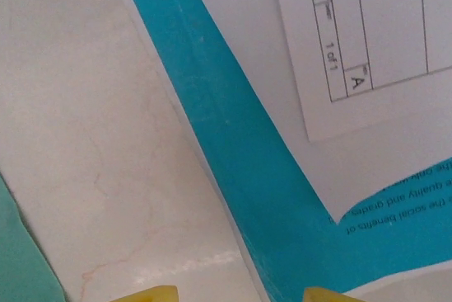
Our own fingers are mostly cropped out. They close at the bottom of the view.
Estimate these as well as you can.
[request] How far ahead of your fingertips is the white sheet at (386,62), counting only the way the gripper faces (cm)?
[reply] 3.2
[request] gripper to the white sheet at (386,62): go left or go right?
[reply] right
